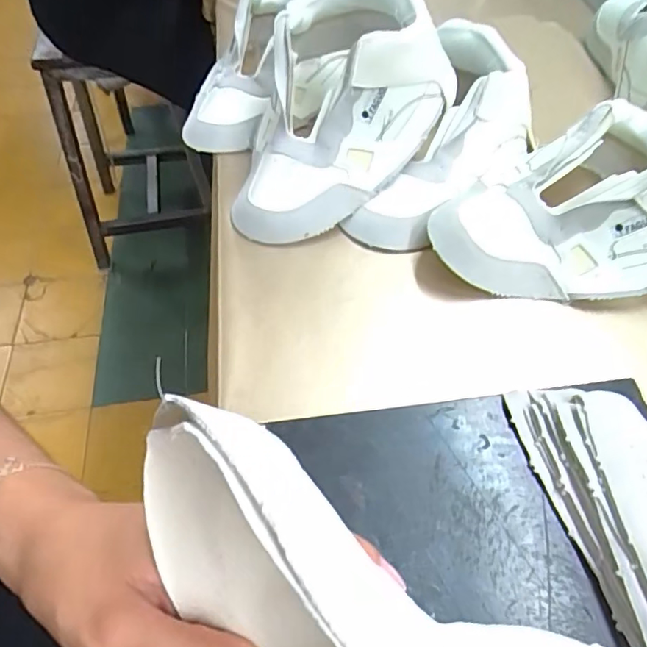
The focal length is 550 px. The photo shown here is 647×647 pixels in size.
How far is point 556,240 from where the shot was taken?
17.44 inches

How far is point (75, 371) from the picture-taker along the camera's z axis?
1.31m

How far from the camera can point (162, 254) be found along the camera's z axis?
4.760ft

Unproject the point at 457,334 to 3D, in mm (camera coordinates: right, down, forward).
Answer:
(113, 9, 461)

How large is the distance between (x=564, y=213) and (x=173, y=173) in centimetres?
135.9

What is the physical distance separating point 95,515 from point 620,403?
11.46 inches

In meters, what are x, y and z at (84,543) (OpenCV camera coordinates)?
(-0.087, 0.081, 0.204)

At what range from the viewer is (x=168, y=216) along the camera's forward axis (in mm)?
1409

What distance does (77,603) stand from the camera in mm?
189

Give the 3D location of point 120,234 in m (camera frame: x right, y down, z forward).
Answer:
(-0.513, -0.223, 1.440)

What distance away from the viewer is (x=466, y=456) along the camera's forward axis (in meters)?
0.34

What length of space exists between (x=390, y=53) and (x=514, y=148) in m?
0.16

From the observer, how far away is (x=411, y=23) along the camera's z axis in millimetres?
466

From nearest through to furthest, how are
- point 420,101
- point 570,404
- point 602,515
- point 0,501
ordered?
1. point 0,501
2. point 602,515
3. point 570,404
4. point 420,101

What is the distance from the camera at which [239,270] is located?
1.588ft

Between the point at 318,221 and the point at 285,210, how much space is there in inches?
1.21

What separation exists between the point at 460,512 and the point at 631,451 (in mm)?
102

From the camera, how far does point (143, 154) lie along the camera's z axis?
61.94 inches

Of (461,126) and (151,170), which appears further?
(151,170)

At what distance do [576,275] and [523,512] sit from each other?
21.2 cm

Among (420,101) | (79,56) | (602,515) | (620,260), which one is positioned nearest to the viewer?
(602,515)

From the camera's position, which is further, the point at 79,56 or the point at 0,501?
the point at 79,56

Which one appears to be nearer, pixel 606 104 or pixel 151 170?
pixel 606 104
